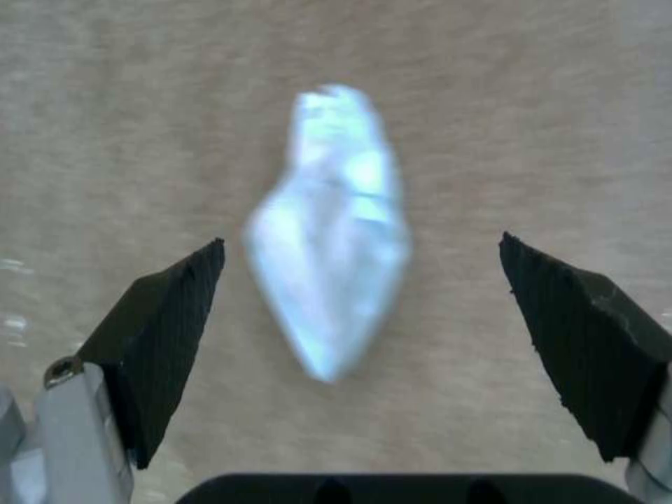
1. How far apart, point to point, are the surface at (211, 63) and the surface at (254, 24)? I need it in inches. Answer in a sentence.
The surface at (211, 63) and the surface at (254, 24) are 1.3 inches apart.
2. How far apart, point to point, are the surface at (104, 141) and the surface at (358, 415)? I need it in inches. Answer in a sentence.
The surface at (104, 141) and the surface at (358, 415) are 8.0 inches apart.
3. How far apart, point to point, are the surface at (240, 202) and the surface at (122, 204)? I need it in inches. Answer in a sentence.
The surface at (240, 202) and the surface at (122, 204) are 2.8 inches apart.
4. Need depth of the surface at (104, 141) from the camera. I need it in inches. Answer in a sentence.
Looking through the camera, the surface at (104, 141) is about 8.0 inches away.
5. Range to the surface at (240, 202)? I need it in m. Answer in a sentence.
The camera sees the surface at (240, 202) at a depth of 0.214 meters.
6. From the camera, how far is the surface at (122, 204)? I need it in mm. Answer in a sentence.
In camera coordinates, the surface at (122, 204) has a depth of 206 millimeters.
